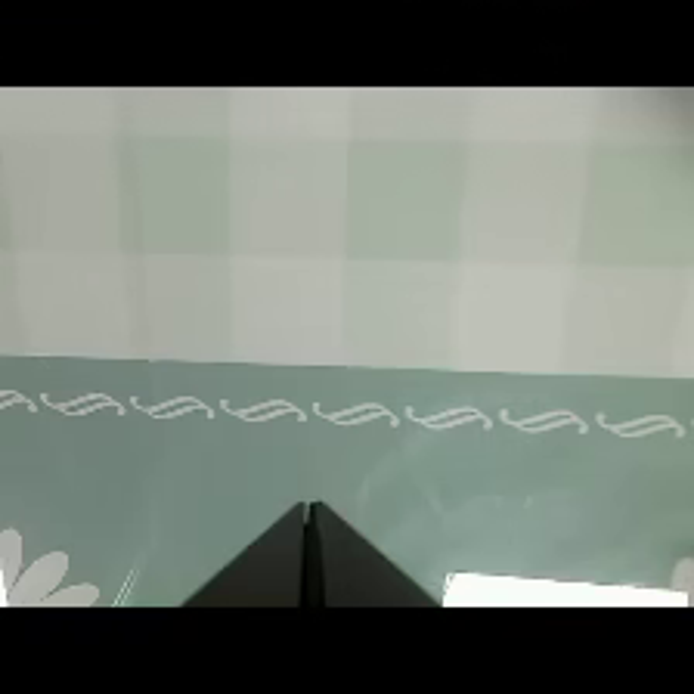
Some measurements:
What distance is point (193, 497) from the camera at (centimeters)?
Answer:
That's 30.1 cm.
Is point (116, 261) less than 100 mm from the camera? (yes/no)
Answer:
no
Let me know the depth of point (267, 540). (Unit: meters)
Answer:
Around 0.165 m.
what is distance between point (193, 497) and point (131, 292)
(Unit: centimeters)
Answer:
I get 9.0 cm.
